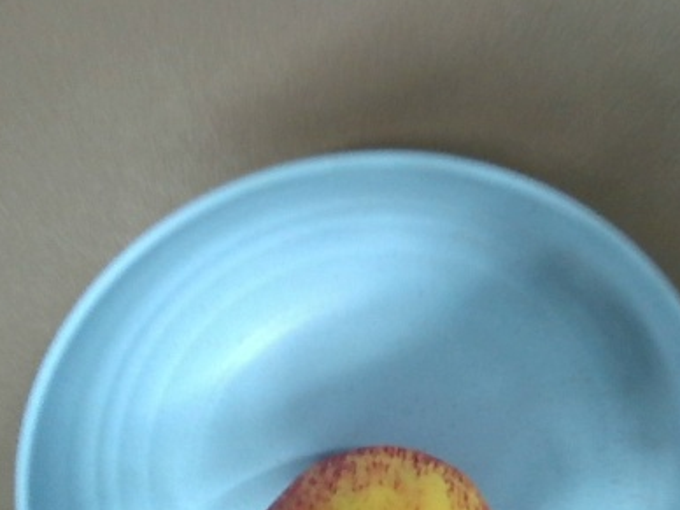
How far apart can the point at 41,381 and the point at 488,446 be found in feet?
0.41

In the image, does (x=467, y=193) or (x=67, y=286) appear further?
(x=67, y=286)

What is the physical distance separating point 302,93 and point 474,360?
0.296ft

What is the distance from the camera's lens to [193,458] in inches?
8.11

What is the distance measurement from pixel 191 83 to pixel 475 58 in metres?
0.08

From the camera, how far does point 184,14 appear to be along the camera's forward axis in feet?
0.63

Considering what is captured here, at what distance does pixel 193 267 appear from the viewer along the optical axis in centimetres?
19.0

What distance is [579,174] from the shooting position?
194mm

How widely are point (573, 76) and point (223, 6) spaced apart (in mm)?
97

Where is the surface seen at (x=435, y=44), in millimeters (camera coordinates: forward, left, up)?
(191, -27, 57)

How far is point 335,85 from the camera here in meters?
0.19

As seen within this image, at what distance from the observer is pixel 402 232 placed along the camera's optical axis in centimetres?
18.9

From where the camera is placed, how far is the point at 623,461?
19.5 cm

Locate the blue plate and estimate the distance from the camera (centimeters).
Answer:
(375, 288), 19.7 centimeters

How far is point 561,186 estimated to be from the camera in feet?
0.64

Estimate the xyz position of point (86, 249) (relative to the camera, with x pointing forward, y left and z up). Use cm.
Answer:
(20.2, 7.1, 0.1)
